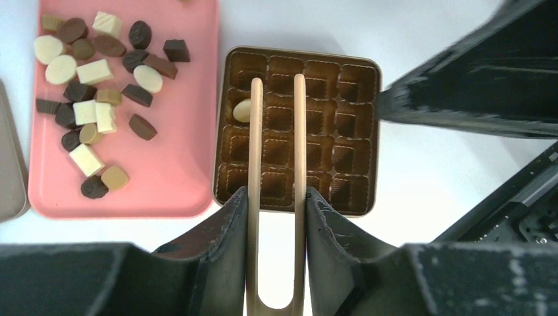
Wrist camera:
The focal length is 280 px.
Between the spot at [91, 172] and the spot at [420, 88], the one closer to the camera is the spot at [420, 88].
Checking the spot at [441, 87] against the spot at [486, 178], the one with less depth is the spot at [441, 87].
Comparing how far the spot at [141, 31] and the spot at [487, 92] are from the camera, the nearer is the spot at [487, 92].
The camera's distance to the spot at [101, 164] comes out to 33.7 cm.
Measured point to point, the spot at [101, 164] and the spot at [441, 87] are 36.0 cm apart.
